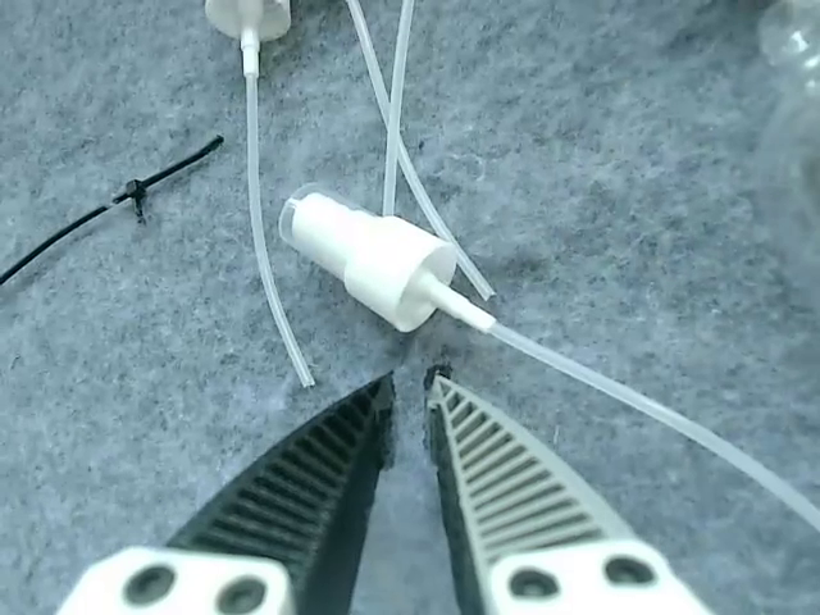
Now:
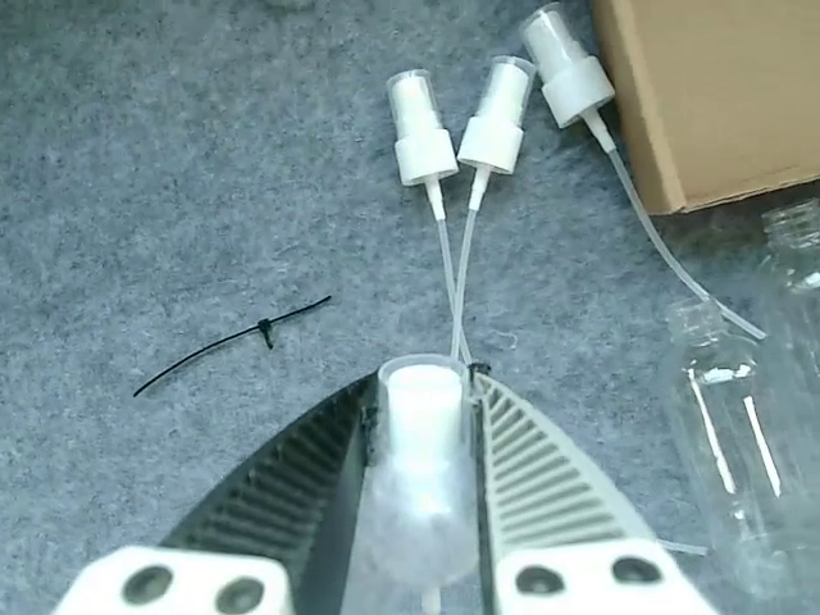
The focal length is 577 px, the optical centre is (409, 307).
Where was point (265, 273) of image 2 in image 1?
[152, 123]
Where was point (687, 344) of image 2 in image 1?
[810, 147]
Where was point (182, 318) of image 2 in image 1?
[49, 196]
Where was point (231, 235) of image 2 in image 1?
[118, 78]
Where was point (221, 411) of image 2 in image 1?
[76, 326]
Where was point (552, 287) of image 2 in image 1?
[551, 82]
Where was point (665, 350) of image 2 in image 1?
[767, 164]
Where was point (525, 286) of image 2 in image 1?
[506, 84]
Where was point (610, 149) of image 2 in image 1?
out of view
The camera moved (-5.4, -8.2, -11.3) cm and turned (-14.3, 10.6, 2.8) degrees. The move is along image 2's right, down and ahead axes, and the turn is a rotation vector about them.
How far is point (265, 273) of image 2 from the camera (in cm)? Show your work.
In image 1: (152, 123)
Lens distortion: small
Corrected for the turn = (152, 123) rotated by (14.3, -10.6, -2.8) degrees = (-51, -69)
Shift in y = -69 - 273 = -342 px
Pixels from centre = -69 - 307 = -376 px
Depth = (focal length · move down - pixels from centre · move ahead) / shift = (577 · (-8.2) - (-376) · (-11.3)) / (-342) = (-4731.4 - 4248.8) / (-342) = -8980.2 / (-342) = 26.3 cm
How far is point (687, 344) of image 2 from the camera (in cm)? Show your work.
In image 1: (810, 147)
Lens distortion: small
Corrected for the turn = (810, 147) rotated by (14.3, -10.6, -2.8) degrees = (689, -14)
Shift in y = -14 - 344 = -358 px
Pixels from centre = -14 - 307 = -321 px
Depth = (focal length · move down - pixels from centre · move ahead) / shift = (577 · (-8.2) - (-321) · (-11.3)) / (-358) = (-4731.4 - 3627.3) / (-358) = -8358.7 / (-358) = 23.3 cm
